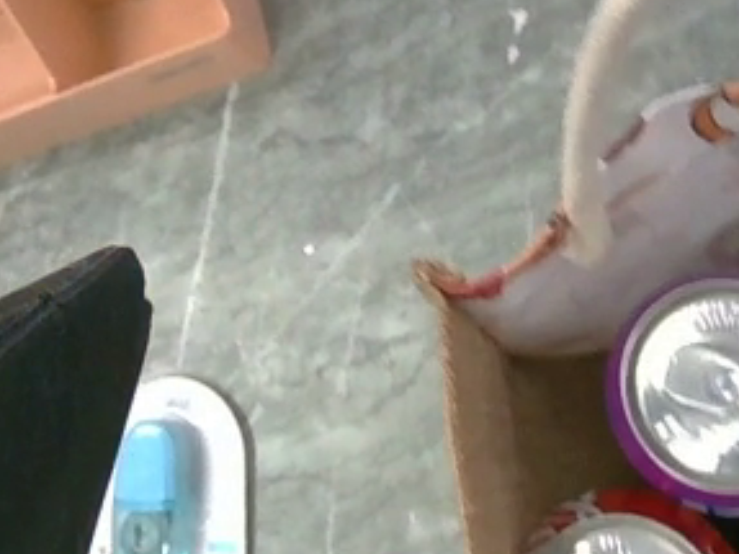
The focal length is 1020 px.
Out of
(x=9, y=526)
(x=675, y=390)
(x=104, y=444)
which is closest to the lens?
(x=9, y=526)

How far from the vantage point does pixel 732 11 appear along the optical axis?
387 mm

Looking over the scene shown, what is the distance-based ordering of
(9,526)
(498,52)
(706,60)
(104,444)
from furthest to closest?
(498,52)
(706,60)
(104,444)
(9,526)

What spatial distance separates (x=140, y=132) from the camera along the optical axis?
46.8cm

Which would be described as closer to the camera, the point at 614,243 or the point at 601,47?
the point at 601,47

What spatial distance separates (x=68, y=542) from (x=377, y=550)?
11.17 inches

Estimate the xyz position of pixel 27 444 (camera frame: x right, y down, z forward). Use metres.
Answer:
(-0.037, 0.018, 0.118)

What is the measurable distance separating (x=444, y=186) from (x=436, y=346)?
65mm

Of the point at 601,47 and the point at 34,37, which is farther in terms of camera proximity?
the point at 34,37

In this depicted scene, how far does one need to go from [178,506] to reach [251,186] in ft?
0.434

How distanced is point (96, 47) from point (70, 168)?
0.057m

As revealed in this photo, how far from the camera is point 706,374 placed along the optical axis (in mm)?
262

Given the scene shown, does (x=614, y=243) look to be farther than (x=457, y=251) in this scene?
No

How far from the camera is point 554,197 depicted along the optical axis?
40.0 cm

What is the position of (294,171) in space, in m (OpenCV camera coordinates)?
(-0.031, -0.046, 0.440)

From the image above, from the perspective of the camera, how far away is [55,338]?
0.407 feet

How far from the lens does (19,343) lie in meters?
0.114

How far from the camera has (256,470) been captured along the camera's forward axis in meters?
0.424

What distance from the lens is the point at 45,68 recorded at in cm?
43.3

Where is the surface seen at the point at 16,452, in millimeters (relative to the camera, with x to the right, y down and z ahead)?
(-37, 18, 115)

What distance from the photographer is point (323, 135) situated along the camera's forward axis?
438 millimetres

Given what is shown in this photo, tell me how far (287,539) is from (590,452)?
125 millimetres
